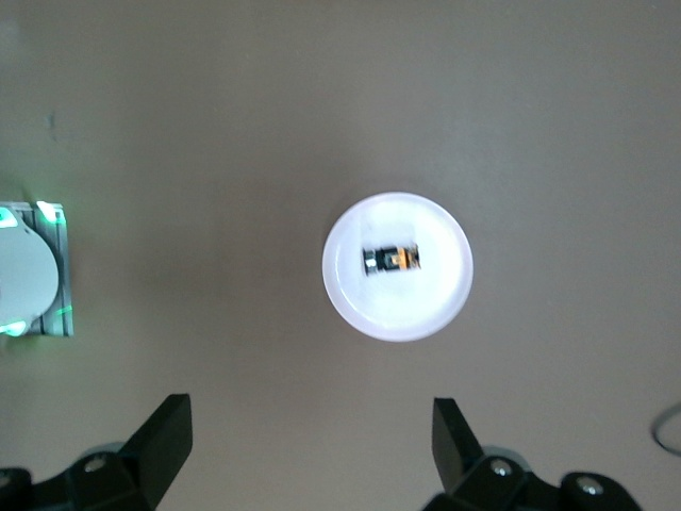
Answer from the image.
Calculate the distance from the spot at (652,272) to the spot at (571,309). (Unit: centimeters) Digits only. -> 10.1
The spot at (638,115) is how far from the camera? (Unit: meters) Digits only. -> 0.469
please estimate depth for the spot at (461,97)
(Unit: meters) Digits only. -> 0.492
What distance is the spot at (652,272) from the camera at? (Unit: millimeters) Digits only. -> 490
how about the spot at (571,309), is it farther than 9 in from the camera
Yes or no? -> Yes.
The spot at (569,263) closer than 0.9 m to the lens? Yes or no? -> Yes.
